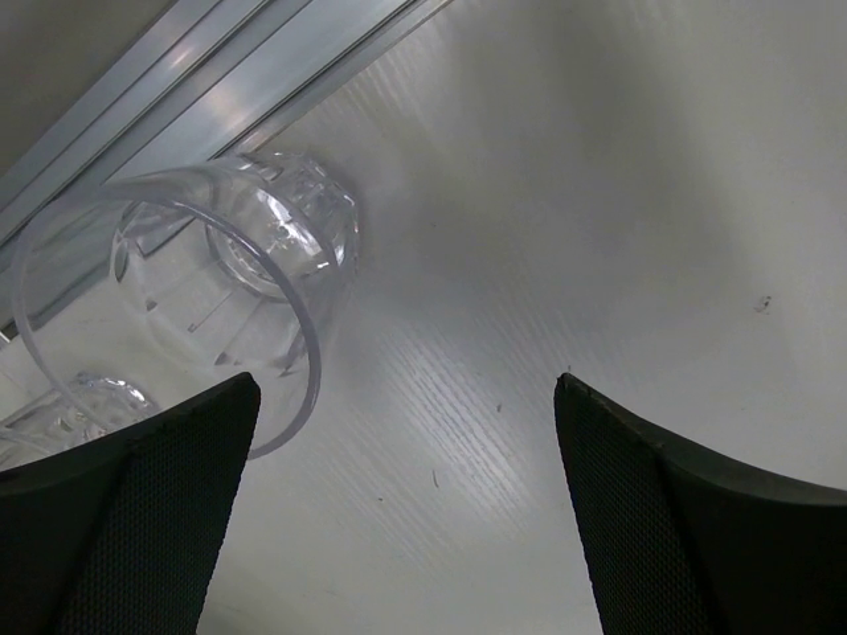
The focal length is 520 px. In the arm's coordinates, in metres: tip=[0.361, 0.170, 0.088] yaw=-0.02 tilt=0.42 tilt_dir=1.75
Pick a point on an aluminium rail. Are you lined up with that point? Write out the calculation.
Aluminium rail: pixel (200, 68)
Spot straight below the gripper: (426, 281)
Offset right in the picture ≈ -0.084 m
Offset up in the picture ≈ 0.080 m
Picture right, in the arm's axes = (cos(yaw), sin(yaw)) = (cos(-0.02), sin(-0.02)) = (1.000, -0.020)
Picture up, in the arm's axes = (-sin(yaw), cos(yaw)) = (0.020, 1.000)
Move = offset right × picture right + offset up × picture up = -0.084 × (1.000, -0.020) + 0.080 × (0.020, 1.000) = (-0.082, 0.082) m
Target = tip + move = (0.361, 0.170) + (-0.082, 0.082) = (0.279, 0.252) m
Distance to move = √((-0.082)² + 0.082²) = 0.116 m
Lined up (within 0.02 m)? 0.116 ≥ 0.02, so no
